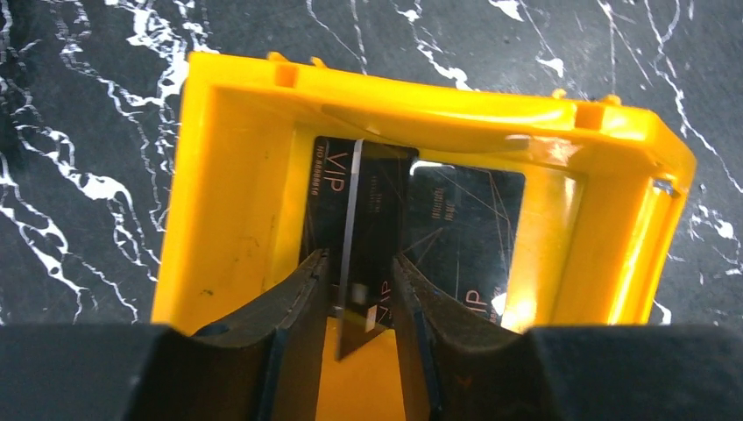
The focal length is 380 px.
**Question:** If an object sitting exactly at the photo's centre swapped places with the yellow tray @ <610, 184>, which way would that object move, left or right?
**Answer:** Right.

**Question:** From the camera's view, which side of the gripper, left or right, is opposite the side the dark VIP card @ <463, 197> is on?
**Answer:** Left.

